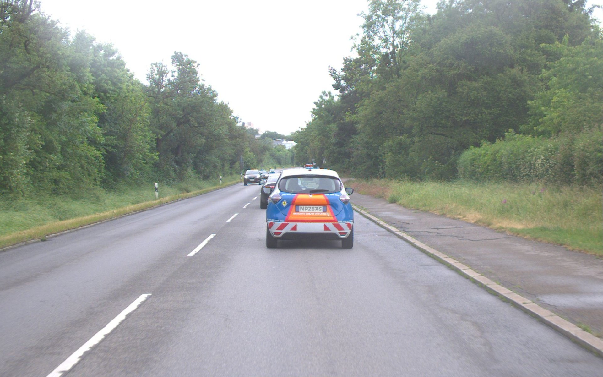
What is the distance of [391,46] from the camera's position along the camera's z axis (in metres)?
76.8

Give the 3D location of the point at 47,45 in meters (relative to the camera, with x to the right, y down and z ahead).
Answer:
(-8.47, -4.66, 36.22)

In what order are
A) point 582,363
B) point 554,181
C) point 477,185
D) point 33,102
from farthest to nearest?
point 477,185, point 33,102, point 554,181, point 582,363

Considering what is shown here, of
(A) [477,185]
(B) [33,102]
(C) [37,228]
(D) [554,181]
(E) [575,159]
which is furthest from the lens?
(A) [477,185]

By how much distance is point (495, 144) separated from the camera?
44.7 meters

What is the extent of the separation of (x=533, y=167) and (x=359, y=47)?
131ft

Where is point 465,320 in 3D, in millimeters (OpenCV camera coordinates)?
(1687, 1373, 10919)

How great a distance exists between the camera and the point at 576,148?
31484mm

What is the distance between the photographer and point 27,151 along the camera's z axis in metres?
36.8

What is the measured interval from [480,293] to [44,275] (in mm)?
6884

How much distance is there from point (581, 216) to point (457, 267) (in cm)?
1119

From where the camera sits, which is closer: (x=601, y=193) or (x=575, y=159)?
(x=601, y=193)

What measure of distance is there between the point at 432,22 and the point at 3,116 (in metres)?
46.1

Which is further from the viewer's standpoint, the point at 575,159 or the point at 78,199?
the point at 78,199

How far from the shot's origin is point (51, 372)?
8189 millimetres

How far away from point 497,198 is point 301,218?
1752 cm

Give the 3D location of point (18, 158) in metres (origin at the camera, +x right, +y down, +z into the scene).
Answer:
(-9.47, -0.87, 36.28)

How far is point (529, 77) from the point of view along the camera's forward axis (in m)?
49.8

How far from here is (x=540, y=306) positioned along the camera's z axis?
11614mm

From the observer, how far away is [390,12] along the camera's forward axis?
7548 cm

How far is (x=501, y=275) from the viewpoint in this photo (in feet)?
48.9

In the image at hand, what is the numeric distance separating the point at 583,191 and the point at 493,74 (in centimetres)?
2103

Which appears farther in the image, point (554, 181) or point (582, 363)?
point (554, 181)
